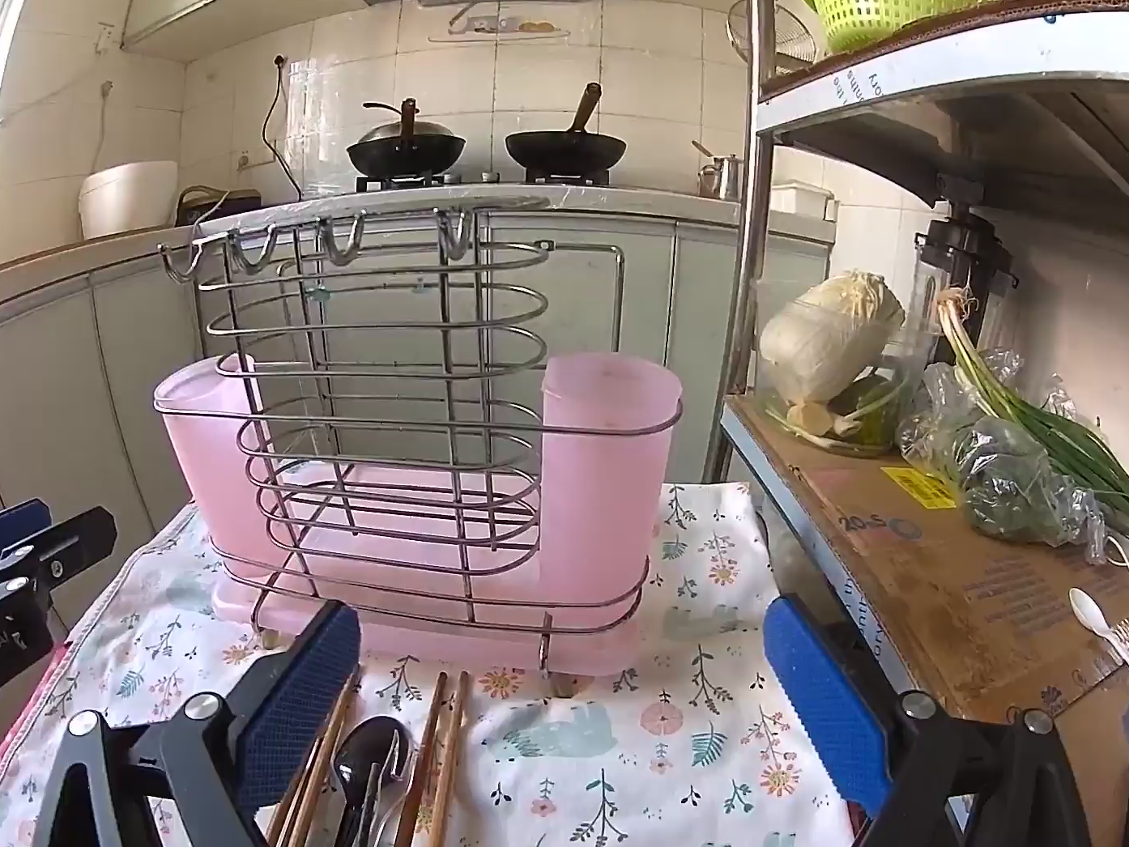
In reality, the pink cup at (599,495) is 5cm wide.
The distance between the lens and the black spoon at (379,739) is 22cm.
